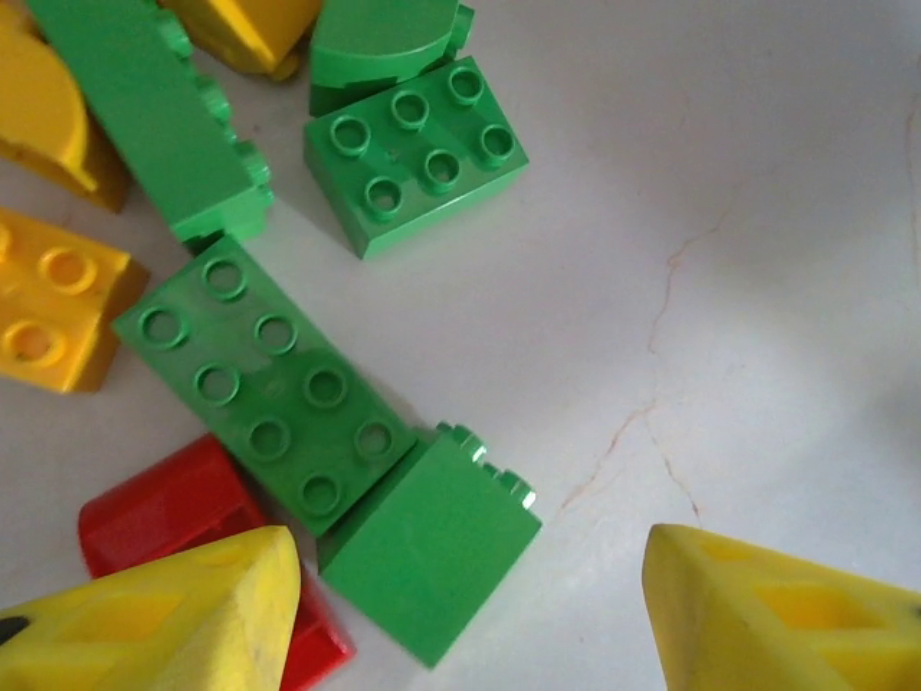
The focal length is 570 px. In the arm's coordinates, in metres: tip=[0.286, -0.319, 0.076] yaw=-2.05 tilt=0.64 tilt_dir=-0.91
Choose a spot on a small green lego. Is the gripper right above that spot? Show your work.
Small green lego: pixel (420, 553)
Spot straight below the gripper: (434, 527)
Offset right in the picture: about -0.003 m
Offset up in the picture: about -0.005 m
Picture right, in the arm's axes = (cos(yaw), sin(yaw)) = (cos(-2.05), sin(-2.05)) = (-0.461, -0.887)
Picture up, in the arm's axes = (-sin(yaw), cos(yaw)) = (0.887, -0.461)
Move = offset right * picture right + offset up * picture up = -0.003 * (-0.461, -0.887) + (-0.005) * (0.887, -0.461) = (-0.003, 0.005) m
Goal = tip + move = (0.286, -0.319) + (-0.003, 0.005) = (0.283, -0.314) m
Length of the move = sqrt((-0.003)^2 + 0.005^2) = 0.006 m
Lined up (within 0.02 m)? 0.006 < 0.02, so yes
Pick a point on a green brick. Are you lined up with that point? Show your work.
Green brick: pixel (219, 330)
Spot straight below the gripper: (434, 527)
Offset right in the picture: about -0.044 m
Offset up in the picture: about 0.042 m
Picture right, in the arm's axes = (cos(yaw), sin(yaw)) = (cos(-2.05), sin(-2.05)) = (-0.461, -0.887)
Picture up, in the arm's axes = (-sin(yaw), cos(yaw)) = (0.887, -0.461)
Move = offset right * picture right + offset up * picture up = -0.044 * (-0.461, -0.887) + 0.042 * (0.887, -0.461) = (0.058, 0.020) m
Goal = tip + move = (0.286, -0.319) + (0.058, 0.020) = (0.344, -0.299) m
Length of the move = sqrt(0.058^2 + 0.020^2) = 0.061 m
Lined up (within 0.02 m)? 0.061 >= 0.02, so no
